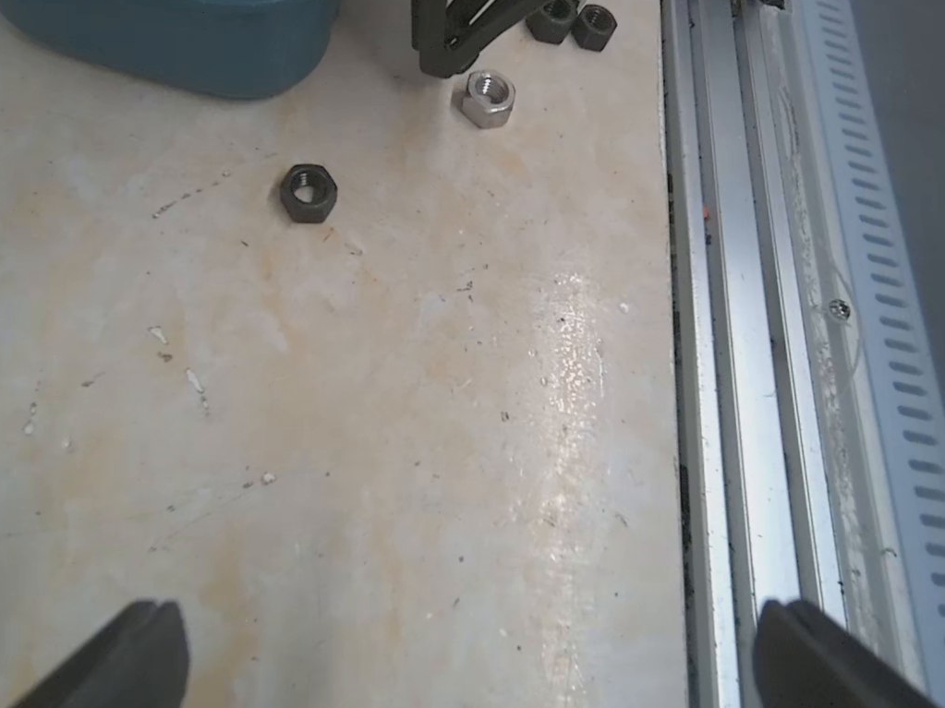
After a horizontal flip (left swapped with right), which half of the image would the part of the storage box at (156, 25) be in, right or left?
right

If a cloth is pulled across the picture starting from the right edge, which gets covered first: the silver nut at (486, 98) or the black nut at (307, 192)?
the silver nut

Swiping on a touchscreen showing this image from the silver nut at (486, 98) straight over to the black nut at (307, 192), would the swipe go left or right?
left

